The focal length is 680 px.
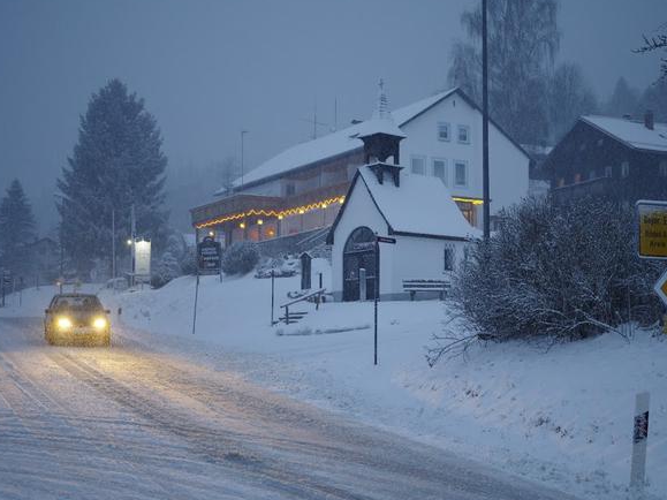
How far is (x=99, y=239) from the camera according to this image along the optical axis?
6645 cm

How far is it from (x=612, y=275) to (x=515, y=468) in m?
4.84

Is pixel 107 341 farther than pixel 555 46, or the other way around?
pixel 555 46

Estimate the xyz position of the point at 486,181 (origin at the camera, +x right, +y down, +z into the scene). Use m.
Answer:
(4.25, -1.90, 18.61)

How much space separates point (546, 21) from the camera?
5431cm

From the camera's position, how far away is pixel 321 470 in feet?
24.2

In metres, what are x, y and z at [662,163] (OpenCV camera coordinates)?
(23.26, -6.15, 46.84)

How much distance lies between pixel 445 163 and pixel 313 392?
3915 centimetres

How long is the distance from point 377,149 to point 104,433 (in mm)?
27036

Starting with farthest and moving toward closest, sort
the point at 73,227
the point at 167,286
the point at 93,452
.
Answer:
the point at 73,227 → the point at 167,286 → the point at 93,452

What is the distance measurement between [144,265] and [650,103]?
2214 inches

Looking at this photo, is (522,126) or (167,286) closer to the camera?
(167,286)

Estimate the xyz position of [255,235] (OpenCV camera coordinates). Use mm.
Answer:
(-6978, -1282, 60761)

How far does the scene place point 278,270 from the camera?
39.6 metres

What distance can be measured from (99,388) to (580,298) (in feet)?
29.1

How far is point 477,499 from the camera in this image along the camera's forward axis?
6502mm

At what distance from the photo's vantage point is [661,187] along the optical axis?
4636 centimetres

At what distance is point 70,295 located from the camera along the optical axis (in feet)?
77.4

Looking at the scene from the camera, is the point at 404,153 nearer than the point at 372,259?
No

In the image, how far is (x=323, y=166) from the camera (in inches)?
2110

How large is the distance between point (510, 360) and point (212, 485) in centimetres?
704

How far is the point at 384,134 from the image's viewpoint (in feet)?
111

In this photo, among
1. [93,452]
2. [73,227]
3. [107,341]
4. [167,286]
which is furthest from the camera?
[73,227]
